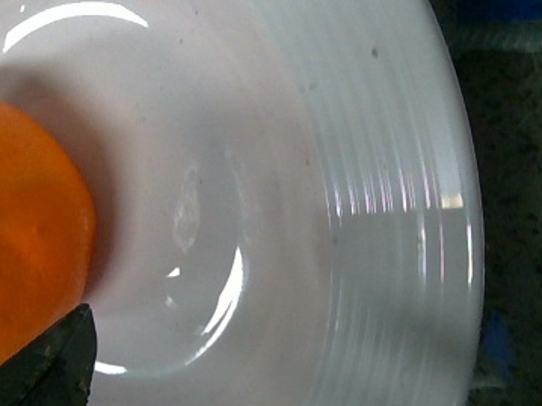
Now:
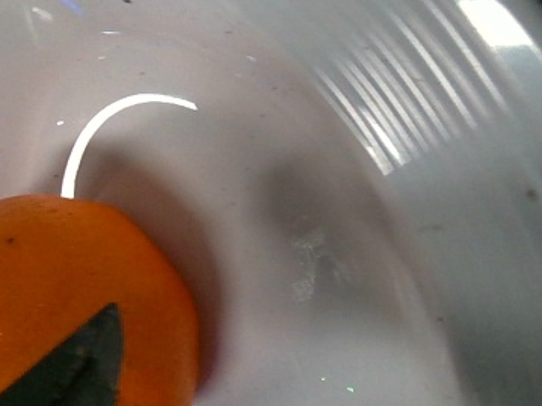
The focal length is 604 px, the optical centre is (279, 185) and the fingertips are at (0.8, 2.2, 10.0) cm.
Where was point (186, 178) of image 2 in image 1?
[102, 100]
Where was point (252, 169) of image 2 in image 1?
[165, 88]
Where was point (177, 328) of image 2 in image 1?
[79, 215]
